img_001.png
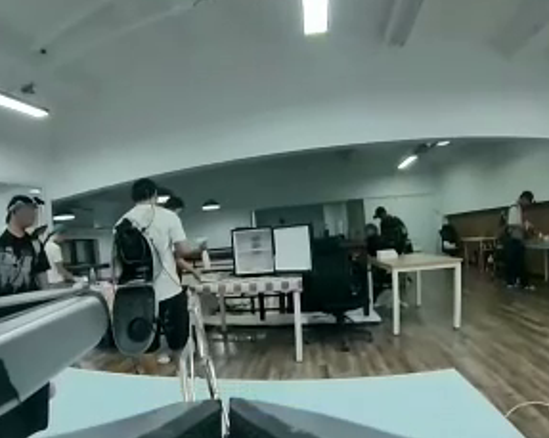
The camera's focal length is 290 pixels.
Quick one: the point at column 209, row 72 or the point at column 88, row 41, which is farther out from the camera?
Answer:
the point at column 209, row 72
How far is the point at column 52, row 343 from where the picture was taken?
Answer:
about 0.3 feet
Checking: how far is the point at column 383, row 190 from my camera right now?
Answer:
about 16.9 feet
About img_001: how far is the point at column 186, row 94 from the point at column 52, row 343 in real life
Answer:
about 12.5 feet
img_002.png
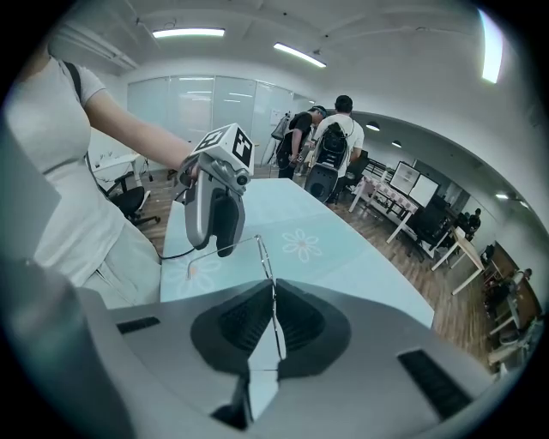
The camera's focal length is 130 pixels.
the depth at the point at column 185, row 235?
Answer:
about 1.3 feet
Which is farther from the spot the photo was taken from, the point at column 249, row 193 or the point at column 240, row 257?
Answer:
the point at column 249, row 193
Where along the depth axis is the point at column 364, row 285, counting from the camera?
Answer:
about 1.2 feet
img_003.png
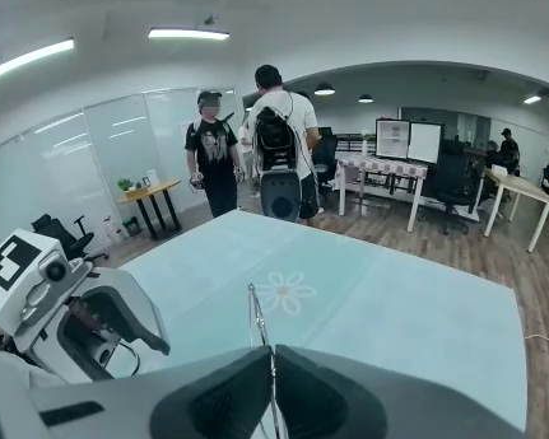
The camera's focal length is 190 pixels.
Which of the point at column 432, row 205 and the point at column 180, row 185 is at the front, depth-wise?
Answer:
the point at column 432, row 205
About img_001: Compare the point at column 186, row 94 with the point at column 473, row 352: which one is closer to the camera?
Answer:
the point at column 473, row 352
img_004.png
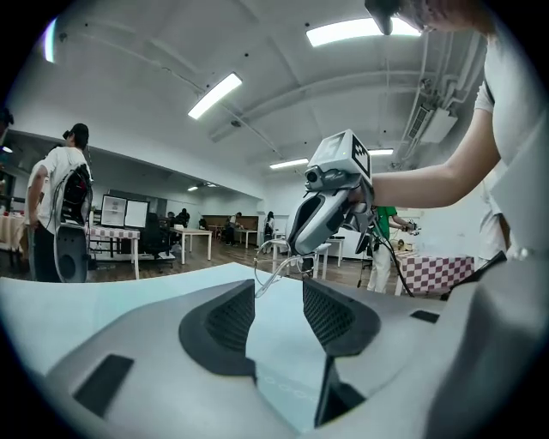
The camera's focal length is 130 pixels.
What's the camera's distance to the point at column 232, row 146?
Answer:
about 11.5 feet
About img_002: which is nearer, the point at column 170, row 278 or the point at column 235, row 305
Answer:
the point at column 235, row 305
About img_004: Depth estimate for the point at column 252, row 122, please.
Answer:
about 8.2 feet
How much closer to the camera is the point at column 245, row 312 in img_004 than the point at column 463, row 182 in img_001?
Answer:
15.6 feet
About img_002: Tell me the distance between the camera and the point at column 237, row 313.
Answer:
about 0.2 feet
